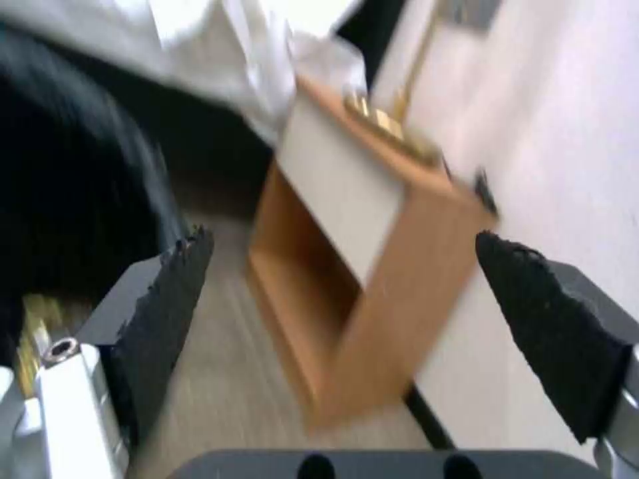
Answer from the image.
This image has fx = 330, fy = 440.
more distant: the spot at (600, 250) or the spot at (469, 70) = the spot at (469, 70)
estimated depth of the spot at (350, 309) = 913 mm
camera range to the spot at (472, 169) = 787 mm
camera range to the spot at (199, 346) = 679 mm
the spot at (251, 346) z-depth = 745 mm
